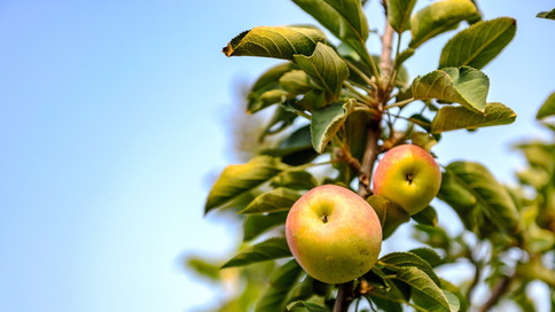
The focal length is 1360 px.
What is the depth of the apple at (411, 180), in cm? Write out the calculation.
Edge pixels: (379, 160), (436, 195)
Physical size ≈ 5.4 cm
Apparent size = sqrt((436 - 379)^2 + (195 - 160)^2) = 67 px
Distance = focal length * physical size / apparent size = 1360 * 5.4 / 67 = 109.6 cm
